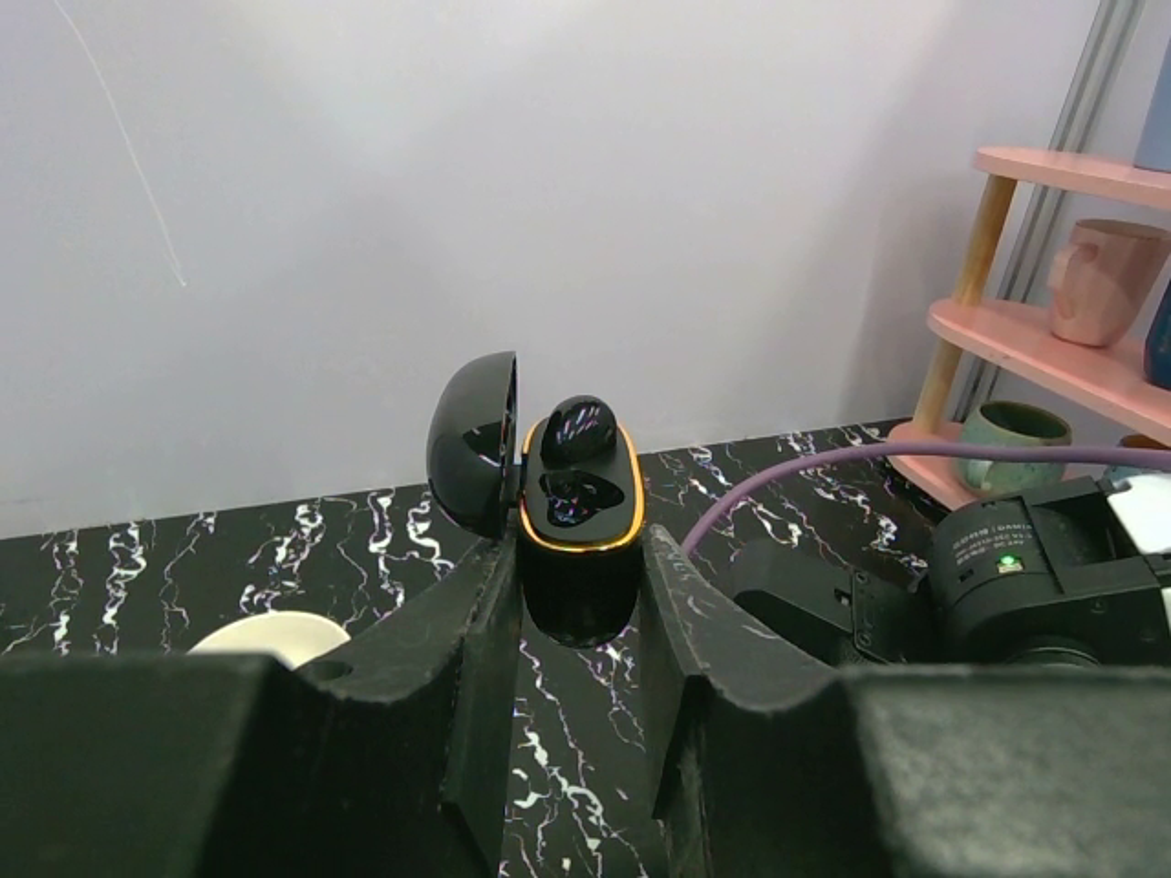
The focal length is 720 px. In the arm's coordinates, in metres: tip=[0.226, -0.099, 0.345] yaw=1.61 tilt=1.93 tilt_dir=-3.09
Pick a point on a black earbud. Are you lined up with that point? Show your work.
Black earbud: at (582, 425)
Where the gripper would land if lowered vertically: (578, 538)
Offset right in the picture ≈ 0.000 m
Offset up in the picture ≈ 0.010 m
Picture right, in the arm's axes = (cos(yaw), sin(yaw)) = (cos(1.61), sin(1.61)) = (-0.039, 0.999)
Picture up, in the arm's axes = (-sin(yaw), cos(yaw)) = (-0.999, -0.039)
Move = offset right × picture right + offset up × picture up = 0.000 × (-0.039, 0.999) + 0.010 × (-0.999, -0.039) = (-0.010, 0.000) m
Goal = tip + move = (0.226, -0.099) + (-0.010, 0.000) = (0.216, -0.099) m
Distance to move = √((-0.010)² + 0.000²) = 0.010 m
Lined up (within 0.02 m)? 0.010 < 0.02, so yes
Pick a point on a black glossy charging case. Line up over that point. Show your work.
Black glossy charging case: at (579, 524)
Where the gripper would land if lowered vertically: (578, 538)
Offset right in the picture ≈ 0.000 m
Offset up in the picture ≈ -0.017 m
Picture right, in the arm's axes = (cos(yaw), sin(yaw)) = (cos(1.61), sin(1.61)) = (-0.039, 0.999)
Picture up, in the arm's axes = (-sin(yaw), cos(yaw)) = (-0.999, -0.039)
Move = offset right × picture right + offset up × picture up = 0.000 × (-0.039, 0.999) + (-0.017) × (-0.999, -0.039) = (0.017, 0.001) m
Goal = tip + move = (0.226, -0.099) + (0.017, 0.001) = (0.243, -0.098) m
Distance to move = √(0.017² + 0.001²) = 0.017 m
Lined up already (within 0.02 m)? 0.017 < 0.02, so yes
